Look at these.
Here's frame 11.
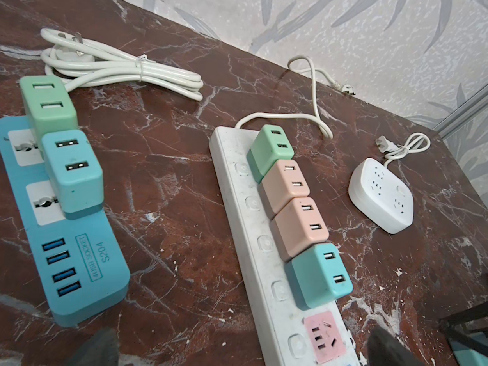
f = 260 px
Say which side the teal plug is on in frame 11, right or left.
right

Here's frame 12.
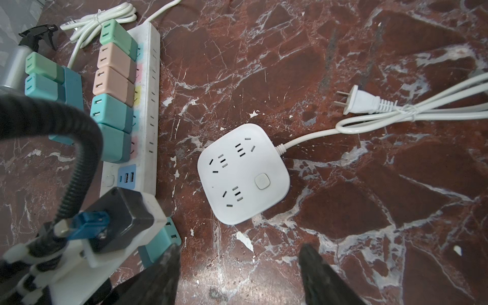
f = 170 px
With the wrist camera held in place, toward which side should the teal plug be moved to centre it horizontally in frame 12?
right

